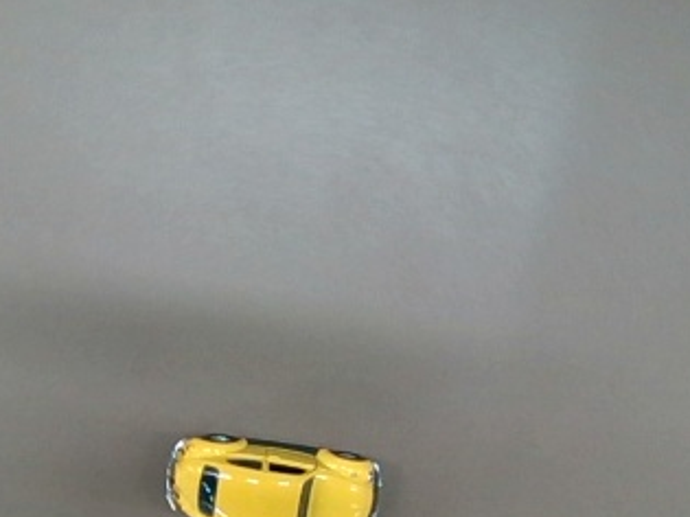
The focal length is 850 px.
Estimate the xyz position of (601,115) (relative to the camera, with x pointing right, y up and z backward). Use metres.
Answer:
(0.131, 0.073, -0.458)

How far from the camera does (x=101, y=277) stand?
44.1 cm

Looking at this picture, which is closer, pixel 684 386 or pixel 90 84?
pixel 90 84

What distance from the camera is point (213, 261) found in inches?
17.53

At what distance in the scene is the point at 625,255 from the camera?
463 mm

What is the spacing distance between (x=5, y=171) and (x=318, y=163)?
0.535ft

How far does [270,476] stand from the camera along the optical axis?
0.420 meters

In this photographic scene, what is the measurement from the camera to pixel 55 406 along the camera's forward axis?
1.448 feet

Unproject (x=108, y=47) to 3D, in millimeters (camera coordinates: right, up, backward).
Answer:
(-121, 107, -434)

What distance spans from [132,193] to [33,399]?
123 millimetres

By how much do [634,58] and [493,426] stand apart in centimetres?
20.4

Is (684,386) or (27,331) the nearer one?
(27,331)

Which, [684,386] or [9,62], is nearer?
[9,62]

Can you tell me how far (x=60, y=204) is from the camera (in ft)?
1.434

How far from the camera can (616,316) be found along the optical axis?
0.464 meters

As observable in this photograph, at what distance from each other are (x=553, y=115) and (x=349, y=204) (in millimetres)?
114

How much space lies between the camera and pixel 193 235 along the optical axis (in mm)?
444

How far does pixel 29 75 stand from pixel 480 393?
0.949 ft

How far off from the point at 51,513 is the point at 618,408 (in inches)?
12.39

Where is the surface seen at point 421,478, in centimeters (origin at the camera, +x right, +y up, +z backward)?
(4.1, -12.1, -46.1)

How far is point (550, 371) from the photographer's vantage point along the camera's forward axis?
0.463m
